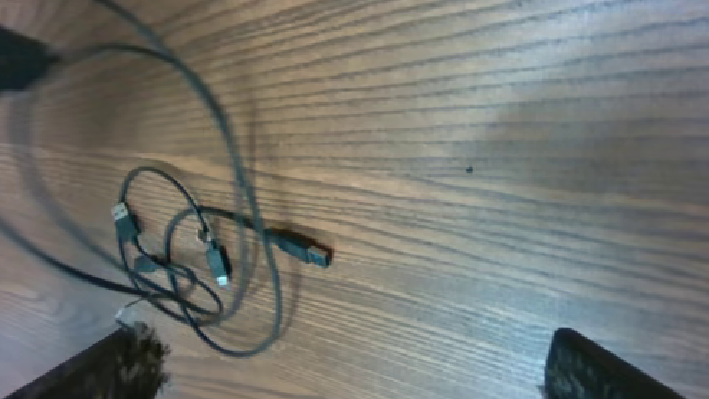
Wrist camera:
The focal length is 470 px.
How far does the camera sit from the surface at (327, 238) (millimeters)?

291 millimeters

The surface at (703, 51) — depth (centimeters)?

17.6 centimeters

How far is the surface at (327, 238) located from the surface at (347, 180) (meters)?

0.041 meters

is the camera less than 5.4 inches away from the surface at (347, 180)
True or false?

false

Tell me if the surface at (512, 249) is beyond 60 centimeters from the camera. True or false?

false

